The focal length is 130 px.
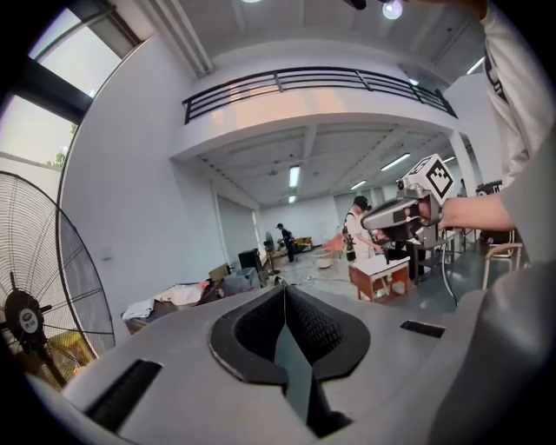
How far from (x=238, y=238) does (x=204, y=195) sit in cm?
171.2

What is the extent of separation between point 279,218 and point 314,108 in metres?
4.23

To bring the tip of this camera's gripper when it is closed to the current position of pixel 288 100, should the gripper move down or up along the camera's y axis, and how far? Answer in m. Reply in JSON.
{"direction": "up", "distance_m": 1.544}

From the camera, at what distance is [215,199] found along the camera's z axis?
99.67 inches

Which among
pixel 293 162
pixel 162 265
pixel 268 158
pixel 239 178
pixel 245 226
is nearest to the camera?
pixel 162 265

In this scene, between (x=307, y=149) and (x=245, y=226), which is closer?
(x=307, y=149)

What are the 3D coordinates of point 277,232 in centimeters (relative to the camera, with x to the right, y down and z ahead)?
(-15.4, 42.2, 528.7)

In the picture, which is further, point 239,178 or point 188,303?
point 239,178

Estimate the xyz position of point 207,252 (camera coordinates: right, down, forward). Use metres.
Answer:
(-1.212, 0.498, 1.960)

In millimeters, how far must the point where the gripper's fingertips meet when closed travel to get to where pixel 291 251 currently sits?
5092

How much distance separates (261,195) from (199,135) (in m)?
3.63

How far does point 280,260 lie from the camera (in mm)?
5075

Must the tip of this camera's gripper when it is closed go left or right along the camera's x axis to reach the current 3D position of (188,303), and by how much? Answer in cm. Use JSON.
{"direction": "left", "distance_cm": 55.1}

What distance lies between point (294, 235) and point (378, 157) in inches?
155.47

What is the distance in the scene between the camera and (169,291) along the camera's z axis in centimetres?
73.2

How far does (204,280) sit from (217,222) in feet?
3.87

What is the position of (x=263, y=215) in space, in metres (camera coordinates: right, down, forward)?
(-0.722, -0.285, 5.317)

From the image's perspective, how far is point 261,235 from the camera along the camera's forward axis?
5.23 meters

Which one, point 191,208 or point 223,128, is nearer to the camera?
point 223,128

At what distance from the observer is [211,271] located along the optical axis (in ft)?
6.32

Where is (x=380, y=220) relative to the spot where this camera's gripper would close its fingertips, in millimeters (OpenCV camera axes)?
(154, -56, 78)

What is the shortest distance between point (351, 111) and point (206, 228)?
276.2cm

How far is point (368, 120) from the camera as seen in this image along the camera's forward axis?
1.37 m

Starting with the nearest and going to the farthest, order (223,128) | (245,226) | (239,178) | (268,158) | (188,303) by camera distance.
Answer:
(188,303) < (223,128) < (268,158) < (239,178) < (245,226)

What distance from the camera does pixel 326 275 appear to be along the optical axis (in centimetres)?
310.5

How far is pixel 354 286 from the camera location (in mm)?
2223

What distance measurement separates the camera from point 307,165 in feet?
10.77
